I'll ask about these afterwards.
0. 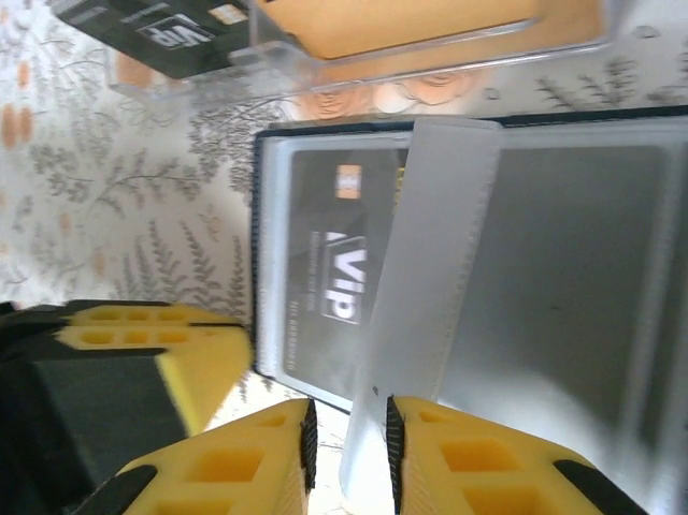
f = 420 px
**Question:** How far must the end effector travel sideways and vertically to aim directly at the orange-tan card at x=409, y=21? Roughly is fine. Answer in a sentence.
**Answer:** I'd say 2 centimetres to the right and 8 centimetres up.

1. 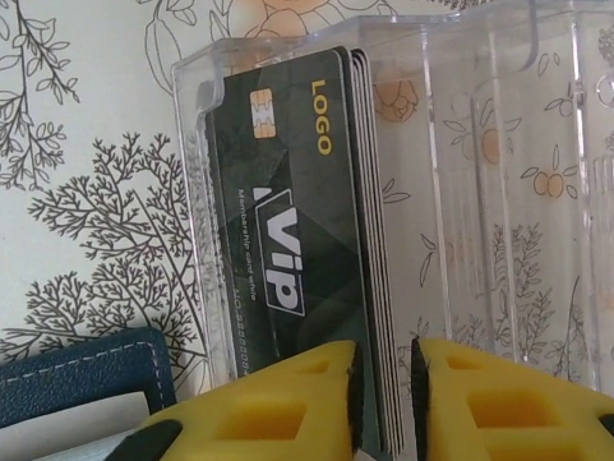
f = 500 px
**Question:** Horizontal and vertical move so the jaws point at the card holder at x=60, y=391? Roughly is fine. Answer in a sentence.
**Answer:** The offset is 8 centimetres to the left and 2 centimetres down.

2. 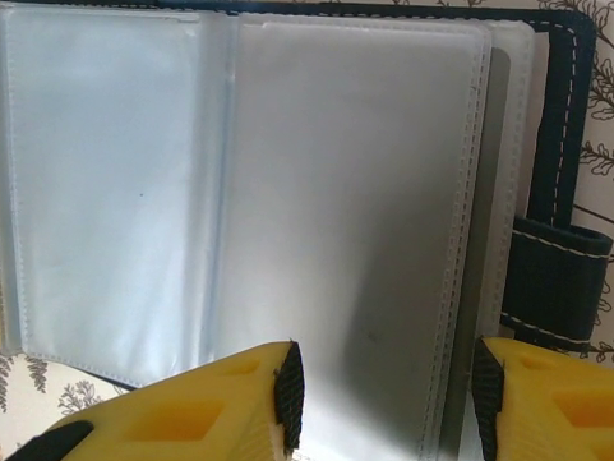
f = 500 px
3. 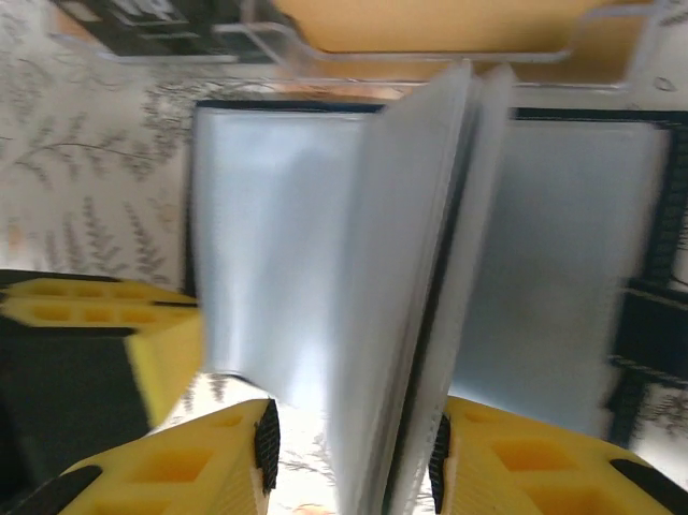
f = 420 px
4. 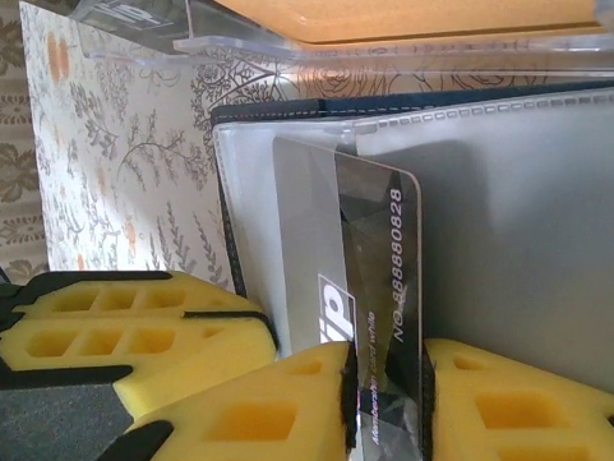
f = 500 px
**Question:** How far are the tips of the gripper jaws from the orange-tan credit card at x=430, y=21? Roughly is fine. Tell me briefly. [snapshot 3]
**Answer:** 10 centimetres in a straight line.

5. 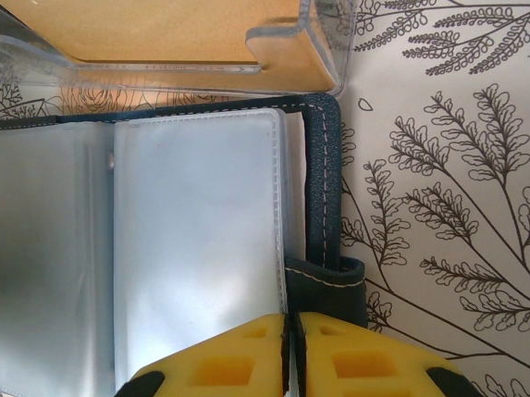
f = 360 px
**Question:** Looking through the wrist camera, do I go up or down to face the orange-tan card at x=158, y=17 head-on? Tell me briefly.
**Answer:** Up, in the camera frame.

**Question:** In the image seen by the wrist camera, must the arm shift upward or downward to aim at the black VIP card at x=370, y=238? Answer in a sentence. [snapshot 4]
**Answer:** Move up in the image.

